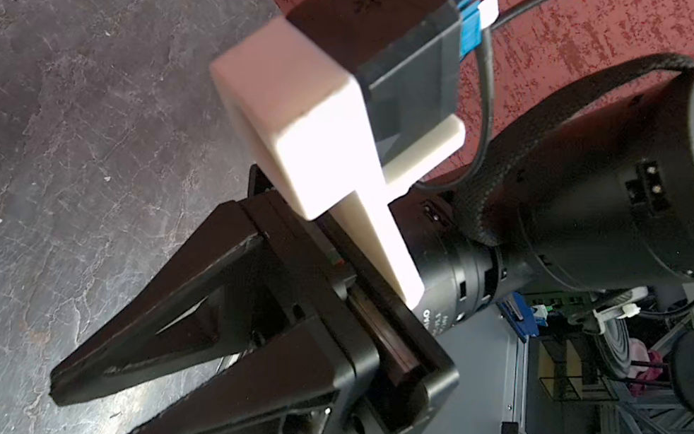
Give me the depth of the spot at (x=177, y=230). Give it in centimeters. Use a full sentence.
The spot at (x=177, y=230) appears at a camera distance of 44.0 centimeters.
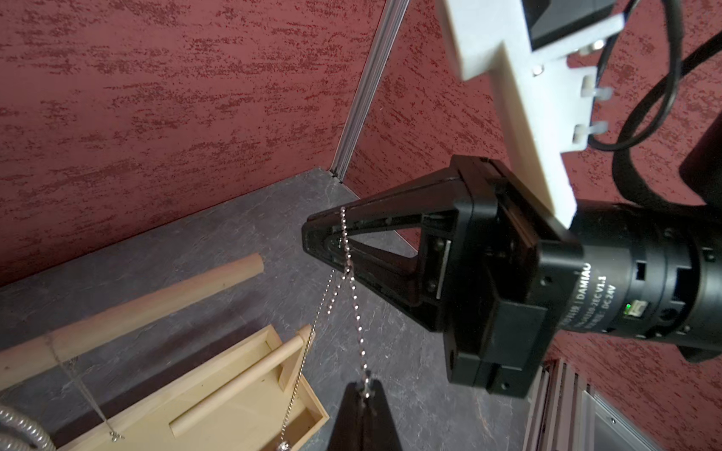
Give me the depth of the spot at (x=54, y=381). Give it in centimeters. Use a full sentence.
The spot at (x=54, y=381) appears at a camera distance of 33.3 centimeters.
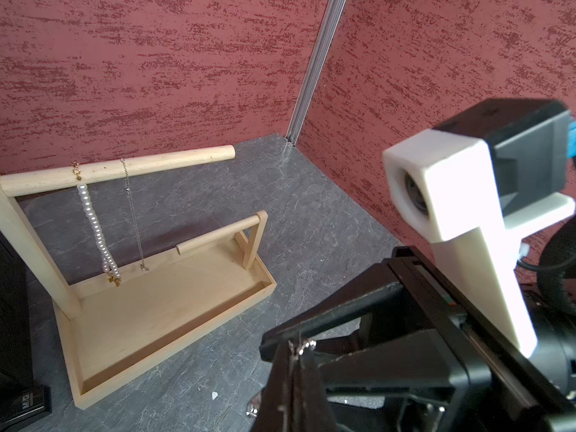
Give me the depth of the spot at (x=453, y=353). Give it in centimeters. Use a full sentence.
The spot at (x=453, y=353) appears at a camera distance of 9.3 centimeters.
